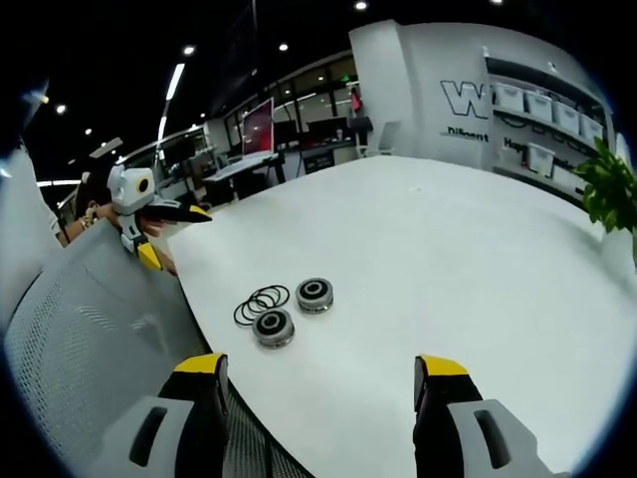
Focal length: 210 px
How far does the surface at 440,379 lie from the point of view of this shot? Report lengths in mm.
around 91 mm

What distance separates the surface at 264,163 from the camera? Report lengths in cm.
around 70.5 cm

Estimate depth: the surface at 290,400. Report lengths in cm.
around 14.3 cm

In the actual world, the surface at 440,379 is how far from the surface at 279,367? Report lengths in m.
around 0.139 m

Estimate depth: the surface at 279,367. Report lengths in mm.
around 172 mm

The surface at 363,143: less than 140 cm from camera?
no

